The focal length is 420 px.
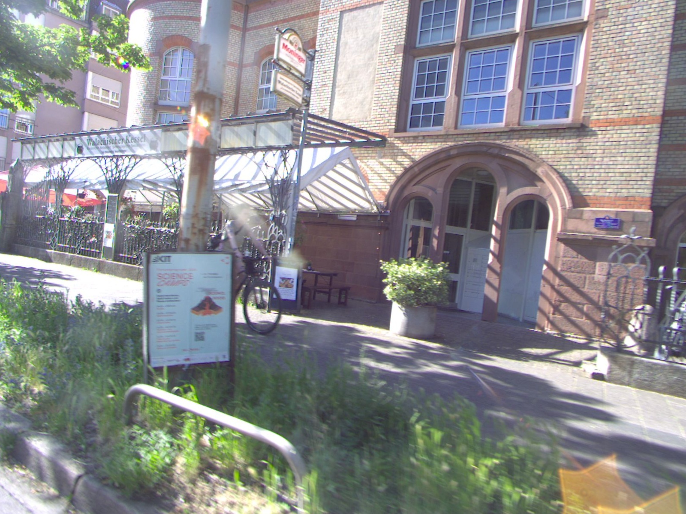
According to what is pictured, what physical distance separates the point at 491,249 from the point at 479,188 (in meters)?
2.51

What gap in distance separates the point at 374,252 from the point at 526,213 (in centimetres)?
444

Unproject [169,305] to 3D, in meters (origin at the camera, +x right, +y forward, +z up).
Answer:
(-1.32, 3.19, -0.35)

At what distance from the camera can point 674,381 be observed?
16.3 feet

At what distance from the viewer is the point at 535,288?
10.8m

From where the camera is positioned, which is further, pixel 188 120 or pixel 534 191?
pixel 534 191

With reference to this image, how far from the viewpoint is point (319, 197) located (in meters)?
11.9

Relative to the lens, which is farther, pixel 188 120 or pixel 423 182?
pixel 423 182

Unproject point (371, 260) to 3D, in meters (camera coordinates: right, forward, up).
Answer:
(0.78, 11.46, -0.10)

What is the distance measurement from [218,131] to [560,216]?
8.21m

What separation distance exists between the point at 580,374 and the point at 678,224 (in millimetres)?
6804

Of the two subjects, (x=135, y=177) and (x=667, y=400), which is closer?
(x=667, y=400)

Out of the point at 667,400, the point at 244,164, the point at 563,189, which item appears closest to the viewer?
the point at 667,400

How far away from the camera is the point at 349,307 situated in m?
9.82

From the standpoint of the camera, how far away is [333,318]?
7.95 metres

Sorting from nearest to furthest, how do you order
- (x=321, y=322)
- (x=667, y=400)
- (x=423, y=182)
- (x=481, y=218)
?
(x=667, y=400) < (x=321, y=322) < (x=423, y=182) < (x=481, y=218)

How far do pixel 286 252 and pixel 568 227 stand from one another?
6022 millimetres

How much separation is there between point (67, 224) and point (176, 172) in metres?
4.53

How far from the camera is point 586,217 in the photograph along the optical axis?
29.4 ft

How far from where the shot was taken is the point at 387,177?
11471mm

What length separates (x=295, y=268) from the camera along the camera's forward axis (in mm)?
8095

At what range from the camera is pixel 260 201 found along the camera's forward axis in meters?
13.4

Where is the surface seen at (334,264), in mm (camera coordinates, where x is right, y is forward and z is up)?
(-239, 12075, -199)
